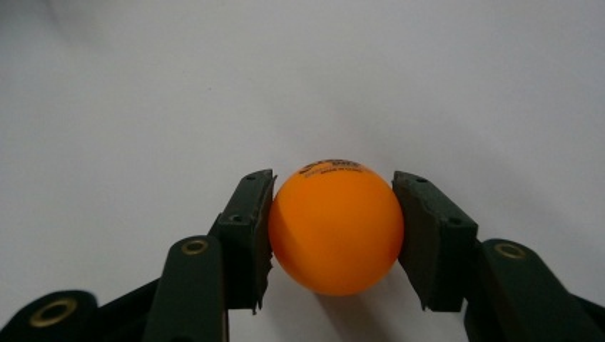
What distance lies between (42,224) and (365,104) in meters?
0.164

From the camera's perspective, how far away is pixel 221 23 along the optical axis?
0.196 metres

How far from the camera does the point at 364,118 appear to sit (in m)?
0.152

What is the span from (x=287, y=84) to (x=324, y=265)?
11.7 centimetres

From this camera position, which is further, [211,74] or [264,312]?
[211,74]

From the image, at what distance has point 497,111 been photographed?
0.146 m

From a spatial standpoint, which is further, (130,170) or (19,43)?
(19,43)

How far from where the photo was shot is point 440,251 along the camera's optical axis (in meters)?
0.067

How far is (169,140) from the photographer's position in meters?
0.158

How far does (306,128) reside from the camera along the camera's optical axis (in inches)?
6.03

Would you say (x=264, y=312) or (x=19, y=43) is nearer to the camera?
(x=264, y=312)

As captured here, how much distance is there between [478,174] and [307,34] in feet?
0.396

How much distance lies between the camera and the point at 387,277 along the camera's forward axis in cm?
11.9

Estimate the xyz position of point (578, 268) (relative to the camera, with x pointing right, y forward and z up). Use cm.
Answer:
(10.1, 11.3, -3.6)

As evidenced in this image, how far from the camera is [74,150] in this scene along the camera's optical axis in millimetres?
161

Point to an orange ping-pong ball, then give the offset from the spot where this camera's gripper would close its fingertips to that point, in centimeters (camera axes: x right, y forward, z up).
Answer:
(336, 230), offset (-0.1, -4.1, -0.7)

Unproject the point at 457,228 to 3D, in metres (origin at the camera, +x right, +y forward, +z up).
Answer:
(0.033, 0.066, -0.012)

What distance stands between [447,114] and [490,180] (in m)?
0.037
